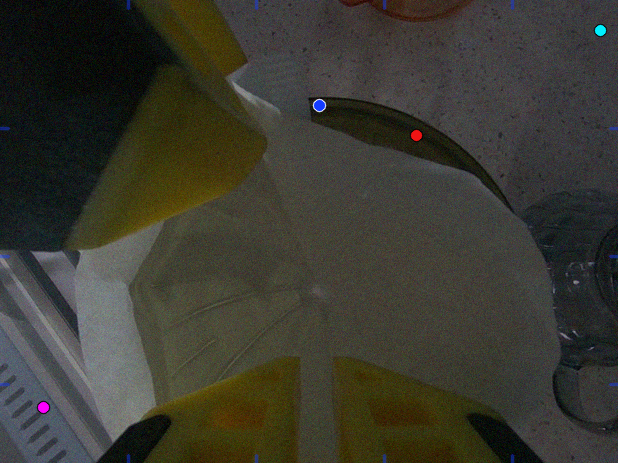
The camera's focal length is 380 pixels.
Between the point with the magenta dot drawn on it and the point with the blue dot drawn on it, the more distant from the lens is the point with the magenta dot drawn on it.
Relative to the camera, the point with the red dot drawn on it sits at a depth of 4 inches.
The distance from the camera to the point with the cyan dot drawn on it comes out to 11 inches.
